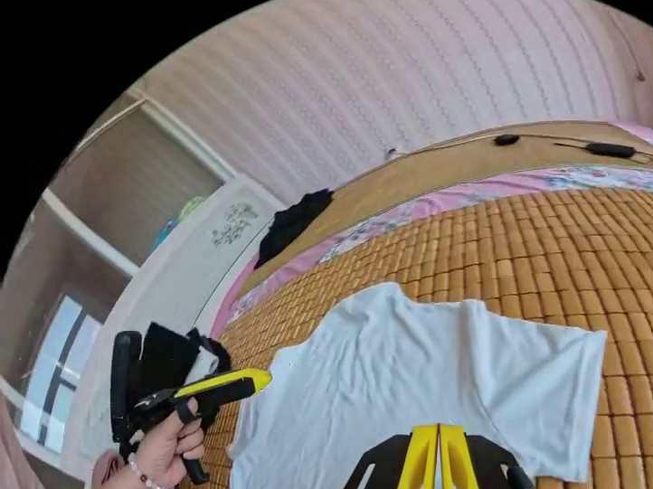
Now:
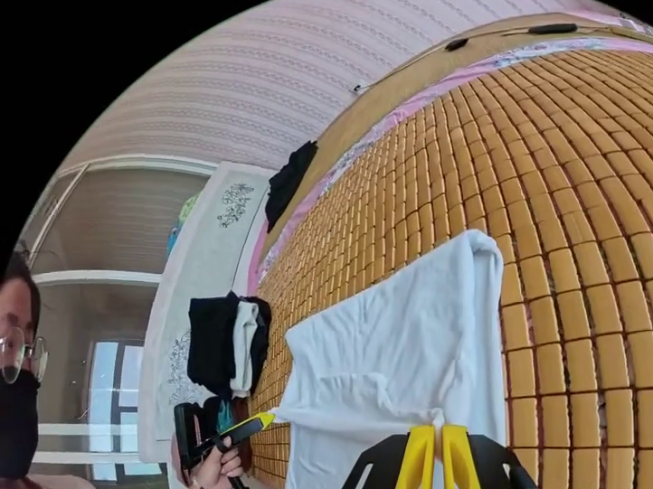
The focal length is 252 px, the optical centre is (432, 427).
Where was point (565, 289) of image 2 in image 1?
out of view
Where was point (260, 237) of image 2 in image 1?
[244, 271]
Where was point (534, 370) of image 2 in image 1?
out of view
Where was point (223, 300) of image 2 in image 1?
[183, 342]
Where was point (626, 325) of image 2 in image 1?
out of view
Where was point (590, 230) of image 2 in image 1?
[645, 483]
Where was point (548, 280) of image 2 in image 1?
out of view
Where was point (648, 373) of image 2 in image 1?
out of view
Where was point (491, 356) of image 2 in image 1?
out of view
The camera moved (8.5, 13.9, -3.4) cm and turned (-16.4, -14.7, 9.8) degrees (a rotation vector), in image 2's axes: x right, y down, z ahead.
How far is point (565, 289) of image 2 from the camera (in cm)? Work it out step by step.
Same point in image 1: out of view, so can't triangulate
Estimated depth ≈ 17.2 cm
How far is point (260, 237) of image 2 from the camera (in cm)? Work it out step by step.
Same point in image 1: (244, 271)
Lens distortion: too large to triangulate
Estimated depth ≈ 104.6 cm
